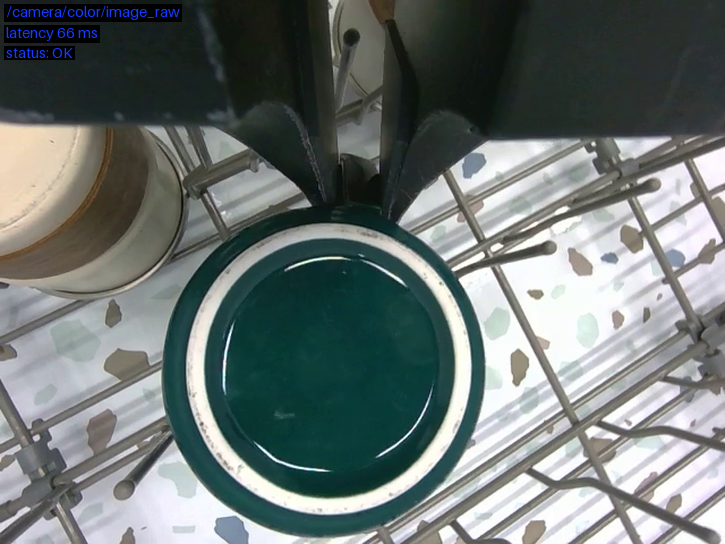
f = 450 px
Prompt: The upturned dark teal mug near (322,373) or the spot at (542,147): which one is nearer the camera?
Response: the upturned dark teal mug near (322,373)

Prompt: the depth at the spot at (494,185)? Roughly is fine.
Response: 0.26 m

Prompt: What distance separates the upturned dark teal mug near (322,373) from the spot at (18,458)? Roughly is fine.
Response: 0.15 m

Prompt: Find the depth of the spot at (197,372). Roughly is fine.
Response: 0.11 m

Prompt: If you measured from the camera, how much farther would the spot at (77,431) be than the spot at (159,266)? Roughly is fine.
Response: 0.03 m

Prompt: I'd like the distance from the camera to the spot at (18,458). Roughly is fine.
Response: 0.17 m

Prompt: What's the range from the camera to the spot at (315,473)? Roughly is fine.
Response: 0.11 m

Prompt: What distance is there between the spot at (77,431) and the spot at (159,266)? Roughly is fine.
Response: 0.10 m

